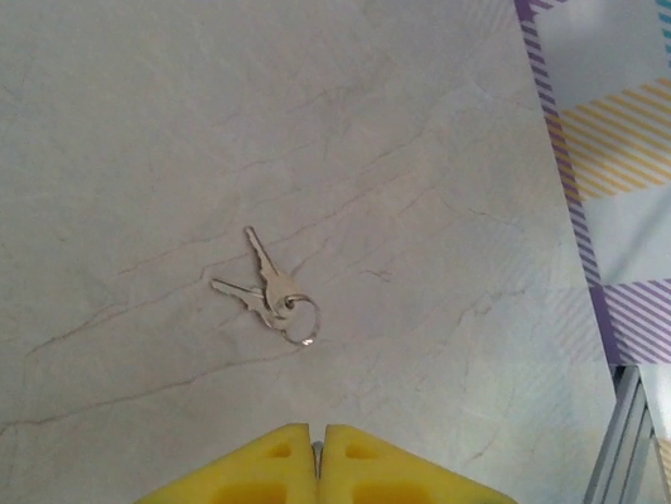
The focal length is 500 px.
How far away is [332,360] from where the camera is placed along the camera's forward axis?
179mm

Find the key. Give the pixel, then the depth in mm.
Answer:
[270, 293], 162 mm

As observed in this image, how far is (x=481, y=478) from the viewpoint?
246 mm

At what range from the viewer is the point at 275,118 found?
0.175 m

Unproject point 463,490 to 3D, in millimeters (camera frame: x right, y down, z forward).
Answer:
(17, 32, 67)

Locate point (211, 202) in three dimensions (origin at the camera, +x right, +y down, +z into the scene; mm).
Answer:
(-38, -15, 150)

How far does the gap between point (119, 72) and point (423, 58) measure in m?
0.174

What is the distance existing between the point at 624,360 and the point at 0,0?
572mm

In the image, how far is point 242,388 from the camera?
0.148 m

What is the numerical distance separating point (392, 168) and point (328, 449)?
0.541ft

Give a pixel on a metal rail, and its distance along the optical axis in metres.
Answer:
(624,468), 0.426 metres

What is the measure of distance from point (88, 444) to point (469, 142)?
24.8 cm

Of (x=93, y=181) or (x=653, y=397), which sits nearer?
(x=93, y=181)

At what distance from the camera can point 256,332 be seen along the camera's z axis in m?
0.155

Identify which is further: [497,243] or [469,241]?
[497,243]

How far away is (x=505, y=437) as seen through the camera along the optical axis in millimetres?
271

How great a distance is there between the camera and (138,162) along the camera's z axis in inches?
5.26

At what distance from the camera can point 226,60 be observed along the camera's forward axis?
162 millimetres

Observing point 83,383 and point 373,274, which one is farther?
point 373,274
